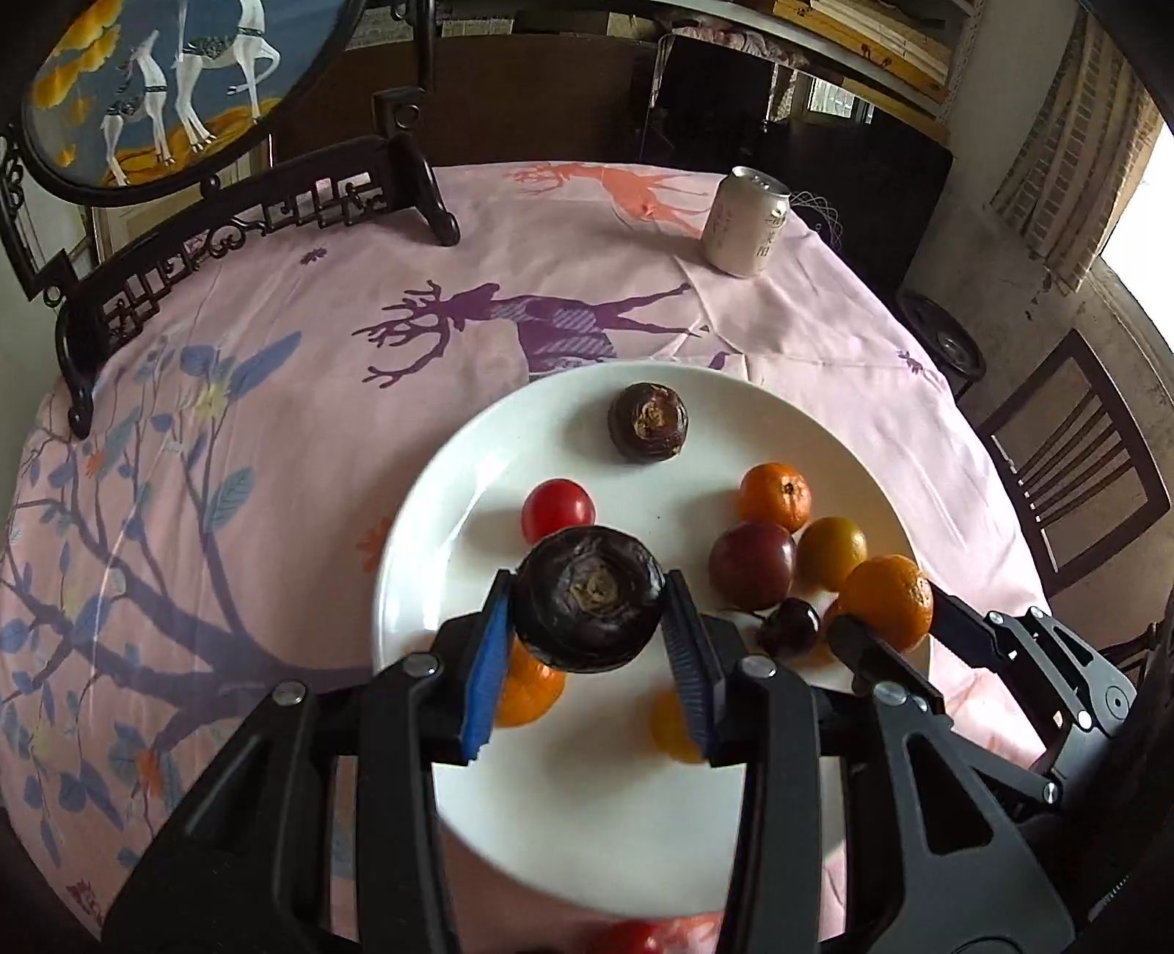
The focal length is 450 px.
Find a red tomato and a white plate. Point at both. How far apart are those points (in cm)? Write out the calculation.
Red tomato: pixel (556, 505), depth: about 18.1 cm
White plate: pixel (572, 803), depth: about 14.0 cm
Difference across the image: about 11.6 cm
Depth difference = 18.1 - 14.0 = 4.1 cm
Straight-line distance = sqrt(difference across the image^2 + depth difference^2) = sqrt(11.6^2 + 4.1^2) = 12.3 cm
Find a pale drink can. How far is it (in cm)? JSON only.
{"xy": [752, 203], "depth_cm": 30.2}
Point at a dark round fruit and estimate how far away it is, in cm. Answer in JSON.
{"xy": [752, 558], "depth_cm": 17.4}
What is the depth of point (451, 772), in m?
0.125
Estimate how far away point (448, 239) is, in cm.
33.0
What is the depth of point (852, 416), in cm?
27.9
